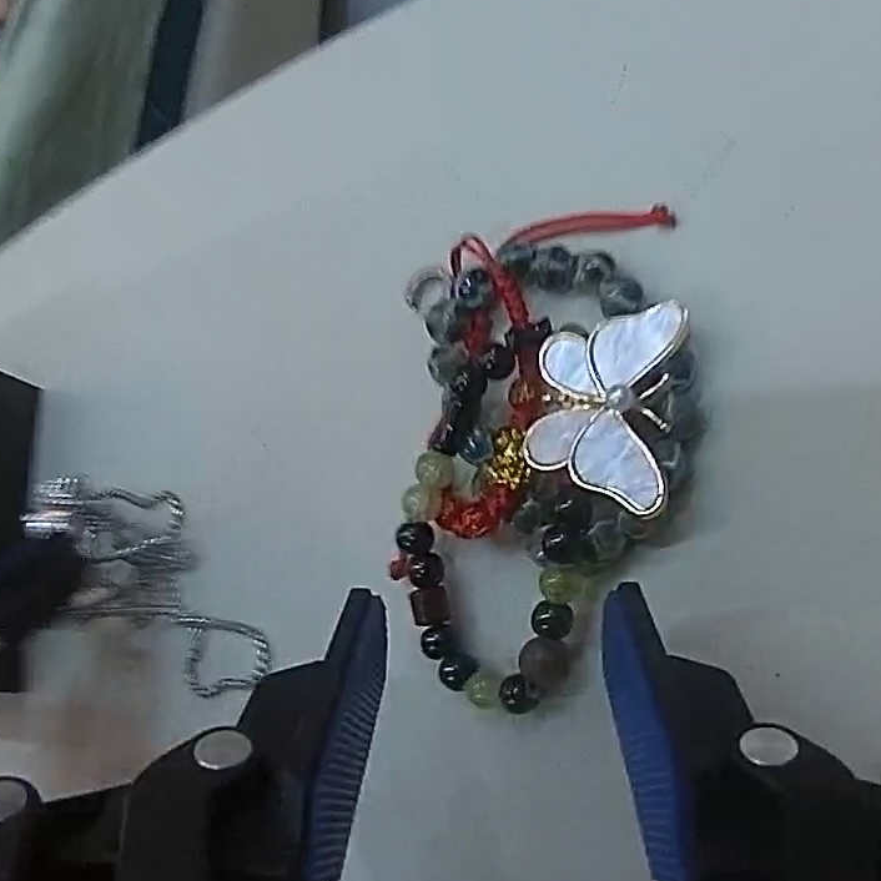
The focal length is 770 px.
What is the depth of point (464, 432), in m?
0.16
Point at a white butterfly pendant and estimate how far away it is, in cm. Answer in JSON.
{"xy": [604, 371], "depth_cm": 14.8}
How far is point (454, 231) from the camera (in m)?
0.19
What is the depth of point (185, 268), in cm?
23.7
